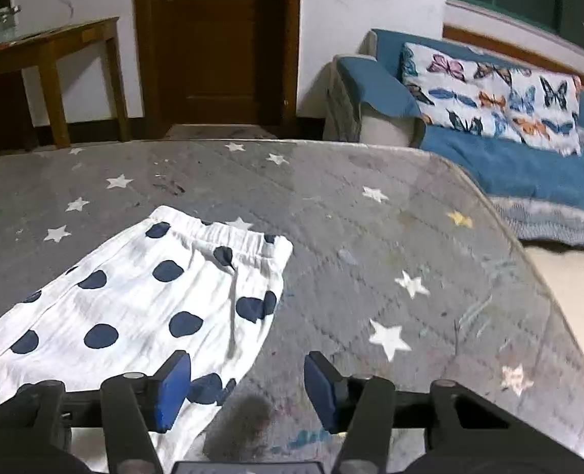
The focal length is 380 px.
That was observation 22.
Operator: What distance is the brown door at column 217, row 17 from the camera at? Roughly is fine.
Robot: 1.9 m
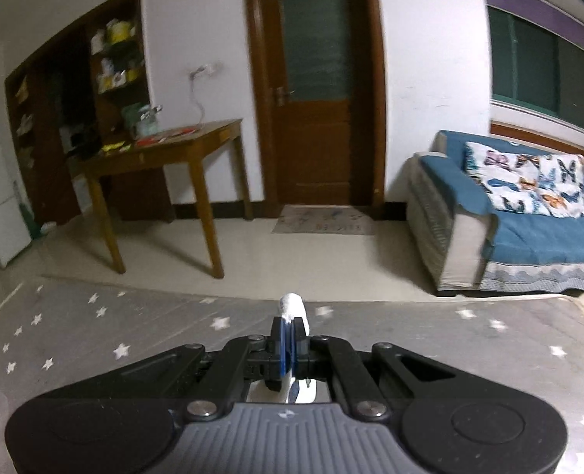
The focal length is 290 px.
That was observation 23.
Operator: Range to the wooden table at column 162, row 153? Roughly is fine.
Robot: 1.2 m
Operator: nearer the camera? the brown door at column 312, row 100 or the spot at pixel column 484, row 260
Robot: the spot at pixel column 484, row 260
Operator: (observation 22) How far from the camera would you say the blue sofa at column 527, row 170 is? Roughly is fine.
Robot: 1.3 m
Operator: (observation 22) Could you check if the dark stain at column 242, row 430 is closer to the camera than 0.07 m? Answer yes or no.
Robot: no
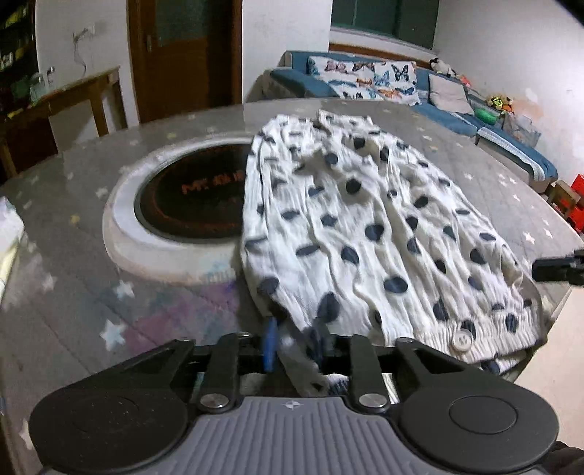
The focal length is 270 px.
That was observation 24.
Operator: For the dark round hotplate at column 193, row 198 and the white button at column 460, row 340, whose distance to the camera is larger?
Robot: the dark round hotplate
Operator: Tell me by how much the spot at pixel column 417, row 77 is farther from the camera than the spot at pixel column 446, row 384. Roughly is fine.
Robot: 2.0 m
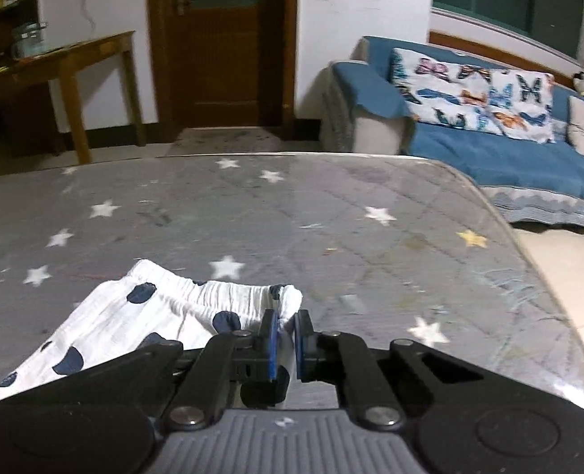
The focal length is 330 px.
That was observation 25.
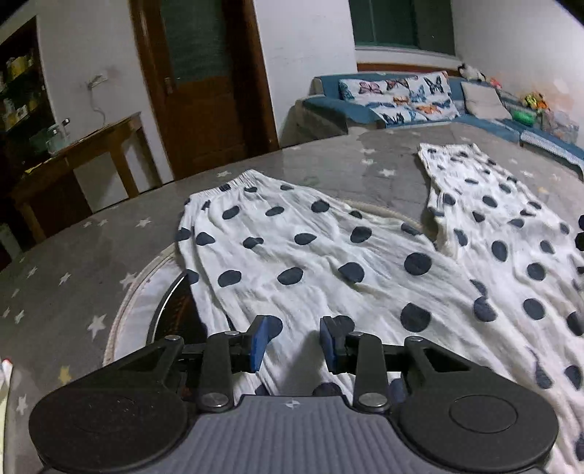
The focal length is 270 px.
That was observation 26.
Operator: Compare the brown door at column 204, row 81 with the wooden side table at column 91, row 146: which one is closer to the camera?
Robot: the wooden side table
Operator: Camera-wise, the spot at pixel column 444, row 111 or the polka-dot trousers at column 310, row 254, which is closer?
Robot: the polka-dot trousers at column 310, row 254
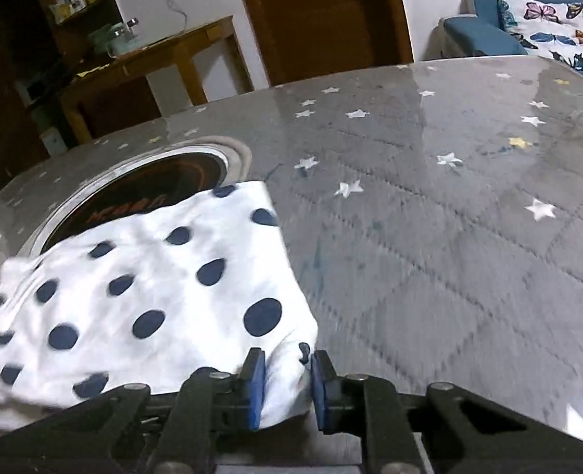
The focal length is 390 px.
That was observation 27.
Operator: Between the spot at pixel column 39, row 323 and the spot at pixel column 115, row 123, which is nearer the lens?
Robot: the spot at pixel column 39, row 323
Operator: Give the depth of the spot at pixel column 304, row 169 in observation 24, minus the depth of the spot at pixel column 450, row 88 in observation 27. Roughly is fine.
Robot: -0.1 m
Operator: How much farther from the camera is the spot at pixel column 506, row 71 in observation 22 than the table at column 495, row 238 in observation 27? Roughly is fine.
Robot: 1.4 m
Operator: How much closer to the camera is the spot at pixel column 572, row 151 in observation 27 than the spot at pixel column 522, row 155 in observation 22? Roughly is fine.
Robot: 1.1 m
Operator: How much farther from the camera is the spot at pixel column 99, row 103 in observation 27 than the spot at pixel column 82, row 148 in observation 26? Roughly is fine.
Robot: 1.5 m
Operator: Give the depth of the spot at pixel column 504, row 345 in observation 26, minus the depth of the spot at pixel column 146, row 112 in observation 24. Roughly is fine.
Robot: -1.6 m
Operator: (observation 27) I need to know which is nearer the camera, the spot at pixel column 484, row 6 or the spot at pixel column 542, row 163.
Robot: the spot at pixel column 542, row 163
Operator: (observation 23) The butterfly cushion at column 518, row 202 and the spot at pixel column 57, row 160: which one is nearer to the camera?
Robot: the butterfly cushion at column 518, row 202
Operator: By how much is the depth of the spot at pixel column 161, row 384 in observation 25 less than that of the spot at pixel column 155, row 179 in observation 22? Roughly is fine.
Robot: 0.3 m
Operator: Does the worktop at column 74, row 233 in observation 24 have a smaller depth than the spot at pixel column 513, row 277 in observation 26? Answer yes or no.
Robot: no
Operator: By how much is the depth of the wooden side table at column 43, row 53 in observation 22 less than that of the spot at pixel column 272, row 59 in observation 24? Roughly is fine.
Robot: 0.7 m
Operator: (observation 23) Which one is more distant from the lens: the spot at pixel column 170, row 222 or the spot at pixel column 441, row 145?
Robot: the spot at pixel column 170, row 222
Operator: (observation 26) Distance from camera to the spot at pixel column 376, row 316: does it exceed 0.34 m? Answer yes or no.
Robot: no
